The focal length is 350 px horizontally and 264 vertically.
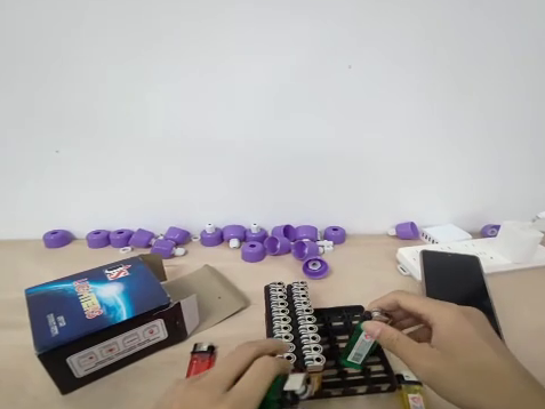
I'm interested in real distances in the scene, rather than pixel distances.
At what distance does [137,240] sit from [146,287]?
0.226m

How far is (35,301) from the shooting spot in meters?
0.398

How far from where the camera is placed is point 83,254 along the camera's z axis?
60.4 centimetres

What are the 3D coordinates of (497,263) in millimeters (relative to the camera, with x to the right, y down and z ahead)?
(329, 113, 515)

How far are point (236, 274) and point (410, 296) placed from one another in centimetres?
29.7

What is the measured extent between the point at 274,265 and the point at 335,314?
14.2 cm

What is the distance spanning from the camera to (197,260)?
57.0 cm

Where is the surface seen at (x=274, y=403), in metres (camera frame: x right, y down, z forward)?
(0.002, 0.160, 0.232)

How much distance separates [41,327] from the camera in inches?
14.04

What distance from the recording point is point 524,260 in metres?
0.509

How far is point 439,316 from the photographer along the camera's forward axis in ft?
0.851

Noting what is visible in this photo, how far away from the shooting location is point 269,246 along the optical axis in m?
0.589

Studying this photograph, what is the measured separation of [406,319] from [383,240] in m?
0.311

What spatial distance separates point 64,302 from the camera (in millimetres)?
388

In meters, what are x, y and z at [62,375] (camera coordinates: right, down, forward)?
(-0.194, 0.209, 0.359)

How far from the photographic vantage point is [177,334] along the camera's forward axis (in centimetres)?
41.4
